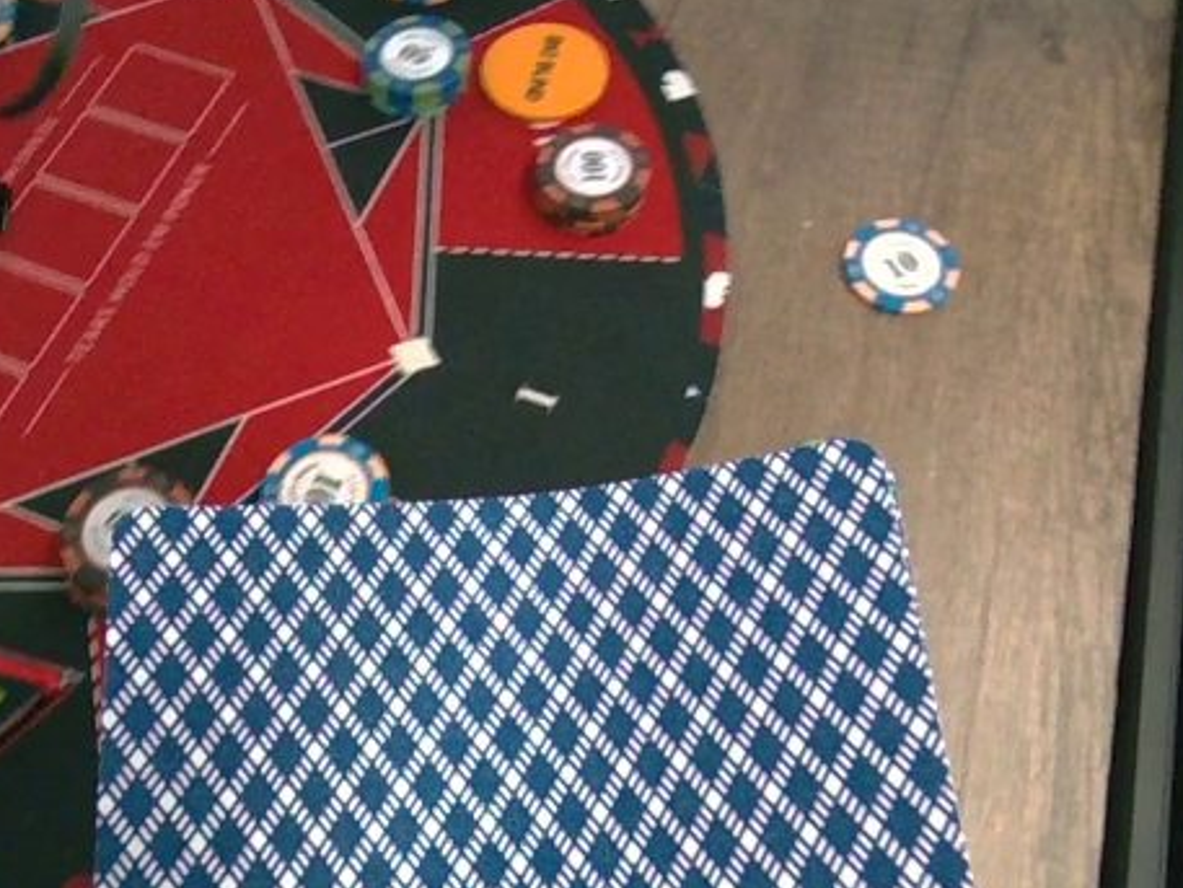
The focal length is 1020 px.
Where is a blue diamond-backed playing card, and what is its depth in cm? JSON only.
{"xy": [529, 840], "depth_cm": 7.0}
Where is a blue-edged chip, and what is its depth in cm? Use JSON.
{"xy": [904, 265], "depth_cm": 35.9}
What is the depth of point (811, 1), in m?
0.411
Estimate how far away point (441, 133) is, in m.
0.385
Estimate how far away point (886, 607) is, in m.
0.073
